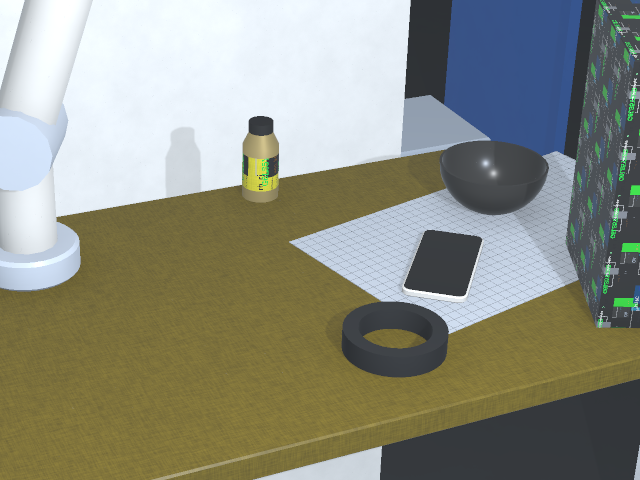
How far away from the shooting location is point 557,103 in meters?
3.476

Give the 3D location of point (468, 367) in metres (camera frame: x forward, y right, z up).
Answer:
(1.445, 0.149, -0.128)

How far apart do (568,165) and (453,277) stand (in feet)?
1.206

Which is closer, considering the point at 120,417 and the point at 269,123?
the point at 120,417

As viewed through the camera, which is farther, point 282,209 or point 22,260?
point 282,209

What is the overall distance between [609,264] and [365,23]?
723mm

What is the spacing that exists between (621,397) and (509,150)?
1.281 m

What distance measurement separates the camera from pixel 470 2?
148.08 inches

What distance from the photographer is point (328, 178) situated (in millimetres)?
1823

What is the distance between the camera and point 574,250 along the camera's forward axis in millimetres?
1635

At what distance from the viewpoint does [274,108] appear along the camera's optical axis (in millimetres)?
2075

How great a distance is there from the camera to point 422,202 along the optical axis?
5.806 feet

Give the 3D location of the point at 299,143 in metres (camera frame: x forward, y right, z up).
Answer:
(2.120, -0.030, 0.142)

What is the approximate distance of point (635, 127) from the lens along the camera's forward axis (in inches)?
55.58

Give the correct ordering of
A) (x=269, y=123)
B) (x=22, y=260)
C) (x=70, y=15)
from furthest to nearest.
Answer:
(x=269, y=123) > (x=22, y=260) > (x=70, y=15)

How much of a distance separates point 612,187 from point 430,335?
0.238 m

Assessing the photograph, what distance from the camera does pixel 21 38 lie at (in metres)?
1.444
